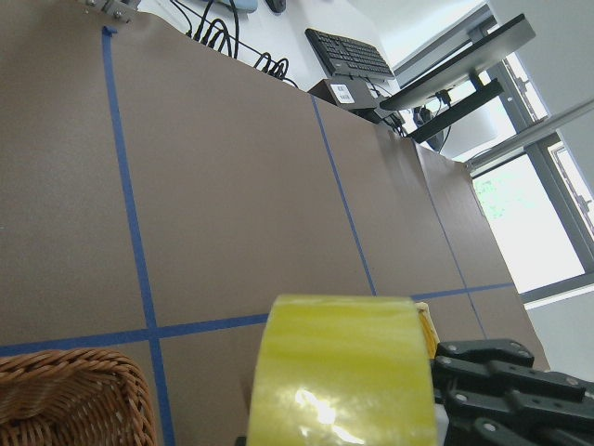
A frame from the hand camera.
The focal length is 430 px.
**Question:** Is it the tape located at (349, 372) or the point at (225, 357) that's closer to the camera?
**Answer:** the tape located at (349, 372)

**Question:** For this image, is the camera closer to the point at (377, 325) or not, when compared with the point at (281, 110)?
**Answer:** yep

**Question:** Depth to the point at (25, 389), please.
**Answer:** 10.3in

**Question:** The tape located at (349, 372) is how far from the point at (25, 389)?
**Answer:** 8.6in

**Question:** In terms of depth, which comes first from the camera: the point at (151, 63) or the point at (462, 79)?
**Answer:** the point at (151, 63)

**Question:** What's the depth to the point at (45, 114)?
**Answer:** 15.5in

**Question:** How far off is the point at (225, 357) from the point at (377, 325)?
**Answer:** 11.7in

